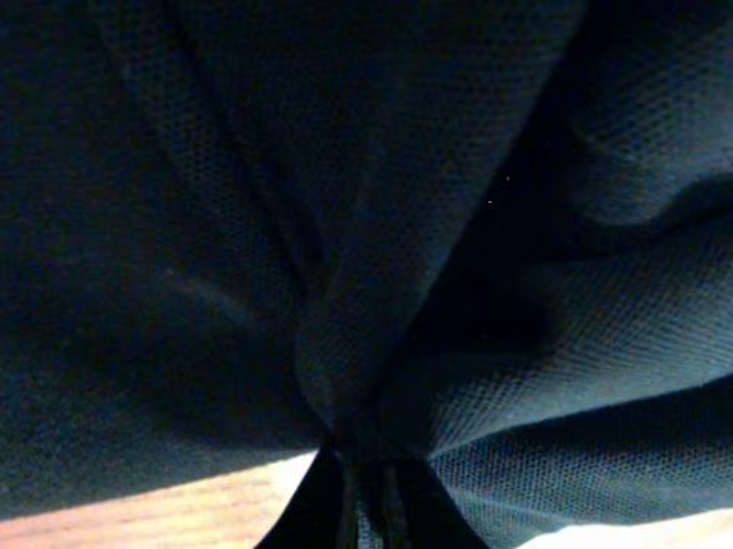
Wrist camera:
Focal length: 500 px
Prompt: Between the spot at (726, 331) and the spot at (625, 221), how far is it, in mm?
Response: 25

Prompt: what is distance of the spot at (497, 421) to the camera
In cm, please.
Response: 8.4

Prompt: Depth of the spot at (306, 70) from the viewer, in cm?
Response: 6.8

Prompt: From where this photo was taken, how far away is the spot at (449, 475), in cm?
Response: 9.4

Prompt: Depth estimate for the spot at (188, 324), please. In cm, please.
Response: 9.1

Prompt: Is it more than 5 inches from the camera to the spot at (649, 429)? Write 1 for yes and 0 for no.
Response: 0

